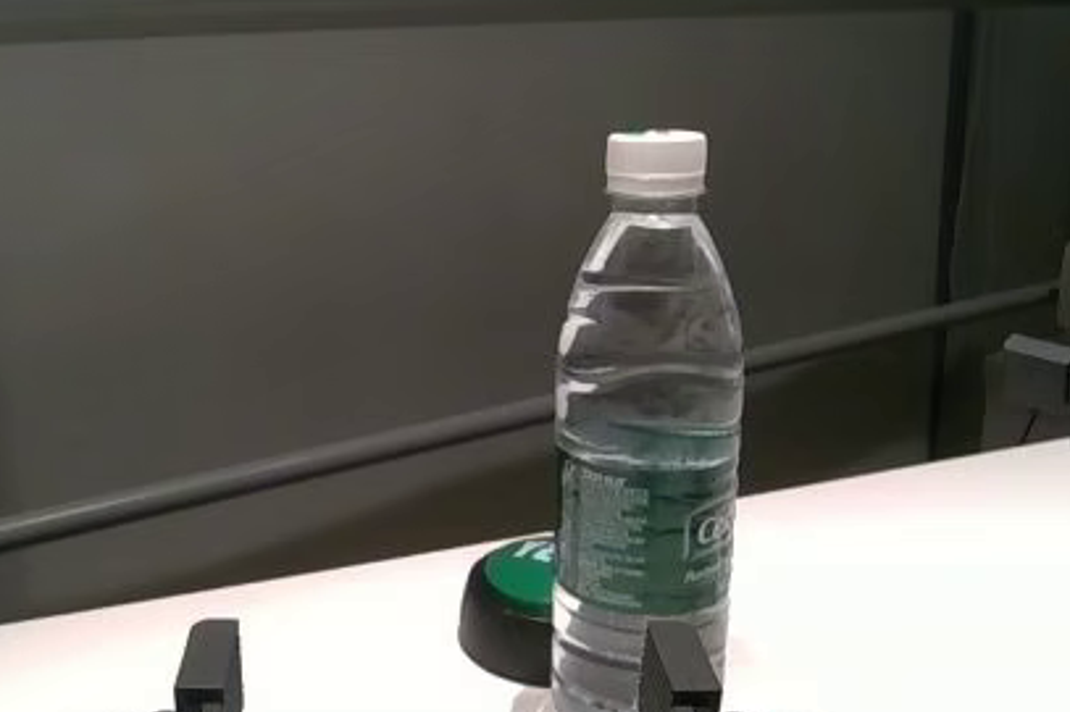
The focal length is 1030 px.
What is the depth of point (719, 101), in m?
1.112
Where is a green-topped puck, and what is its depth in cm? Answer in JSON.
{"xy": [506, 608], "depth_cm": 42.8}
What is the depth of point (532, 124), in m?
1.017
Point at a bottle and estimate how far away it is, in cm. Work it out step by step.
Pixel: (650, 340)
Endpoints: (561, 449), (737, 453)
Size in the image = sqrt((737 - 561)**2 + (453 - 449)**2) = 176 px
Actual size ~ 5.7 cm
Depth = focal length * actual size / size in the image = 1030 * 5.7 / 176 = 33.4 cm
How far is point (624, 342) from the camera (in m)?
0.329
